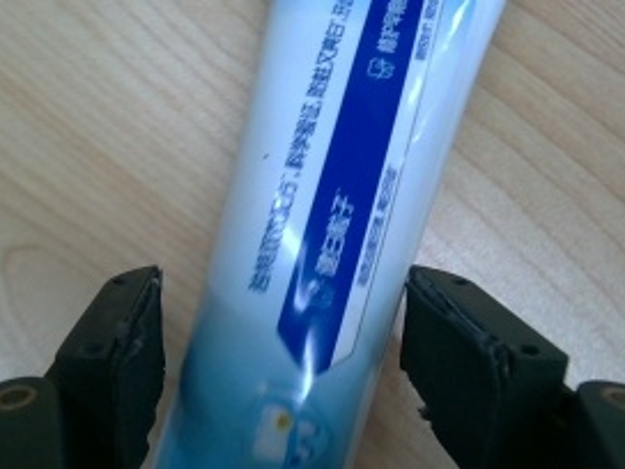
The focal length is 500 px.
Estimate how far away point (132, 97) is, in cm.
13.1
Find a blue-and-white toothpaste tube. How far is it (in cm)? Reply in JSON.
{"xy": [371, 63], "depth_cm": 9.6}
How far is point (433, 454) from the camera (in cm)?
11.6
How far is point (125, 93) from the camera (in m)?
0.13
